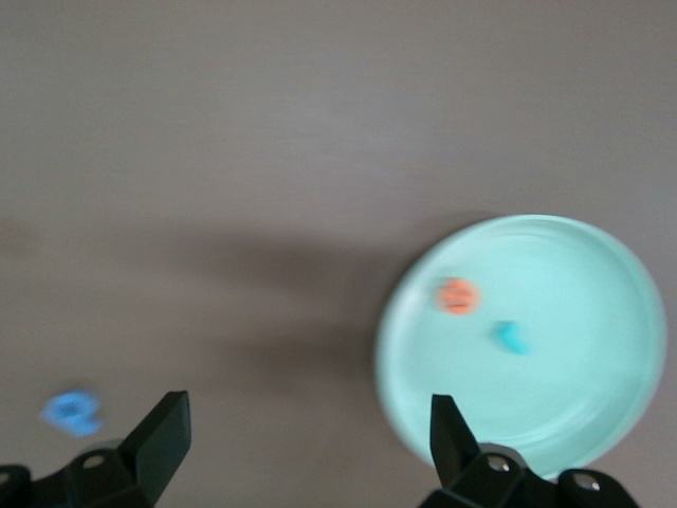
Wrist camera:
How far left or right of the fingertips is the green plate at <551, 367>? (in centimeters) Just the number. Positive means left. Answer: -17.3
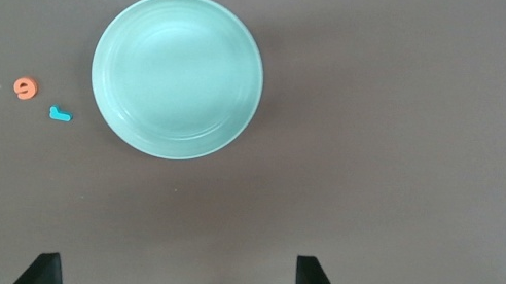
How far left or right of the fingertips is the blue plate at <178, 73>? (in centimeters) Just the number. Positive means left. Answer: 2.4
